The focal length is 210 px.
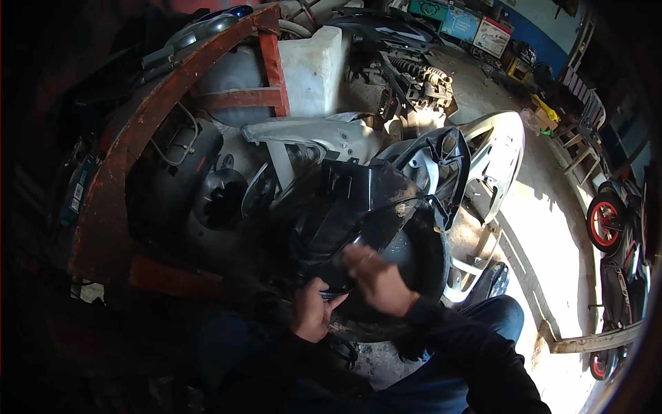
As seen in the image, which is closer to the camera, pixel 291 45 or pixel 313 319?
pixel 313 319

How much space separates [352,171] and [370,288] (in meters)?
0.241

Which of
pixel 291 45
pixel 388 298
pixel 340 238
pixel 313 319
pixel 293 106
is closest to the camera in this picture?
pixel 313 319

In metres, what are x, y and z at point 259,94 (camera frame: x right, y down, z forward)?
(-0.297, -0.471, 0.703)

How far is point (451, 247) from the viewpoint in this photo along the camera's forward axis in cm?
80.5

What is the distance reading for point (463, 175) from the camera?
0.640 meters

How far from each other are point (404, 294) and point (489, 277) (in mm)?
652

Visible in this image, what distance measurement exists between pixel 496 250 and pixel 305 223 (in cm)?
90.4

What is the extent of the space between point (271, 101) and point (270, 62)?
7.08 inches

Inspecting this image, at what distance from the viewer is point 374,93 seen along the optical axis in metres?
1.106

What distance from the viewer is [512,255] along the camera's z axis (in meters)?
0.783

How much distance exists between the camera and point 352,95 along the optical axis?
1.127 m

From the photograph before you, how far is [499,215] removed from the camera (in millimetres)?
850

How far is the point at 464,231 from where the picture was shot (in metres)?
0.837

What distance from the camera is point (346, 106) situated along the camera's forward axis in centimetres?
106.4

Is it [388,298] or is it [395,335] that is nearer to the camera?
[388,298]

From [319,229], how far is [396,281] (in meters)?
0.190

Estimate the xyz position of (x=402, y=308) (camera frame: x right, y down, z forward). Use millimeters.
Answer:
(116, 163, 327)

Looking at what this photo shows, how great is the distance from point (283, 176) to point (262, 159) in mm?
341

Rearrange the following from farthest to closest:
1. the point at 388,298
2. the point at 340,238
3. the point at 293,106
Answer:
the point at 293,106 > the point at 340,238 > the point at 388,298

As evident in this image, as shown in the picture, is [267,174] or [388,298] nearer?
[388,298]

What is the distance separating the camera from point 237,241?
740 mm

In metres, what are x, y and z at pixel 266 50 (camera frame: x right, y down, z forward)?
(-0.234, -0.555, 0.536)
